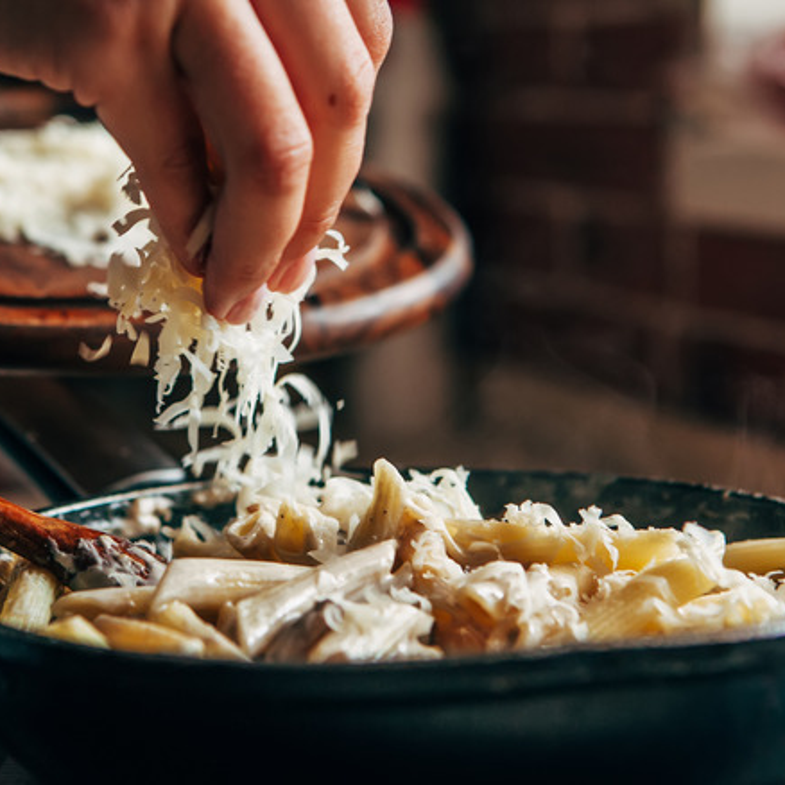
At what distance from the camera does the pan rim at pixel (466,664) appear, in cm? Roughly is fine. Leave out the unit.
46
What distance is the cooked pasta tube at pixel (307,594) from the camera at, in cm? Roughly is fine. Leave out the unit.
53
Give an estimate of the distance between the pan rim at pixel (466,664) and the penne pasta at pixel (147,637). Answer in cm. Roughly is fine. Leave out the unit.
9
